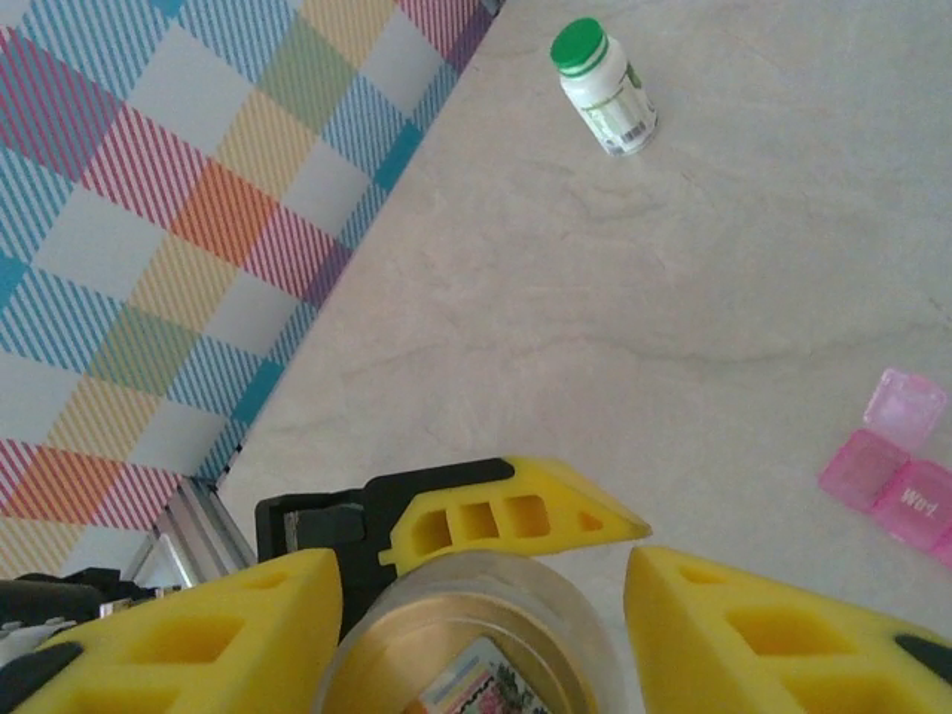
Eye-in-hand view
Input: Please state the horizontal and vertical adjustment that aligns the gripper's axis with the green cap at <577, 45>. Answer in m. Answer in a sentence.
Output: To center the green cap at <577, 45> on the tool axis, the gripper moves 0.074 metres right and 0.090 metres up.
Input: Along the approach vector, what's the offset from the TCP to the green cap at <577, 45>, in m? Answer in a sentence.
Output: The approach-axis offset between the TCP and the green cap at <577, 45> is 0.400 metres.
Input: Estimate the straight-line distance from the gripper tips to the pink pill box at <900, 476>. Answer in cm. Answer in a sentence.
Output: The separation between the fingertips and the pink pill box at <900, 476> measures 29.1 centimetres.
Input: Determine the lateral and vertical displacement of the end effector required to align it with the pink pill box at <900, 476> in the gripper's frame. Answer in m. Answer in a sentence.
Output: Aligning the claw with the pink pill box at <900, 476> in the tool frame takes 0.213 metres right and 0.108 metres down.
